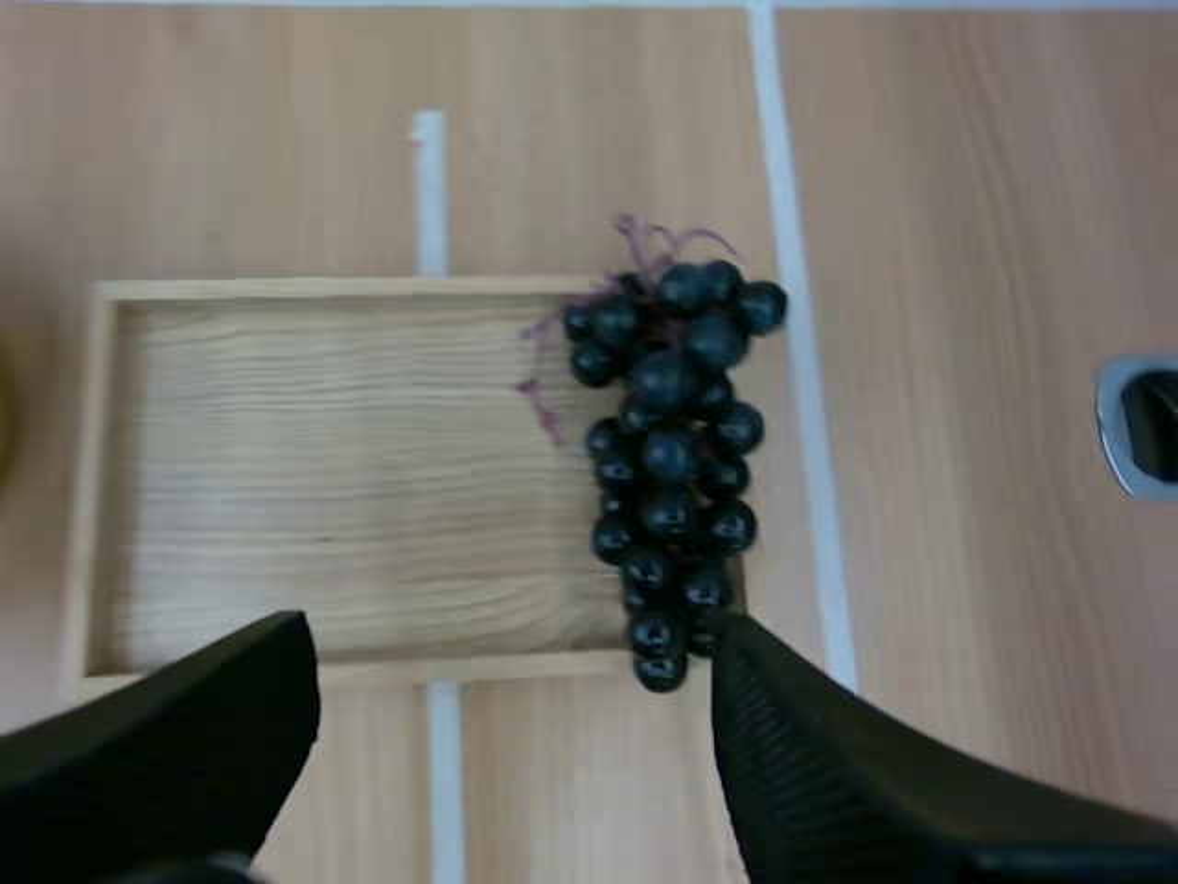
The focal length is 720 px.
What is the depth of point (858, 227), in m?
0.335
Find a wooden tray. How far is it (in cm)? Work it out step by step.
Location: (321, 446)
Opposite edges: (334, 281), (347, 684)
Size in pixels = sqrt((347 - 334)^2 + (684 - 281)^2) = 403 px
Actual size: about 15.7 cm
Distance from the camera = focal length * actual size / size in pixels = 720 * 15.7 / 403 = 28.0 cm
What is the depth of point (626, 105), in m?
0.339
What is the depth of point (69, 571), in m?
0.261
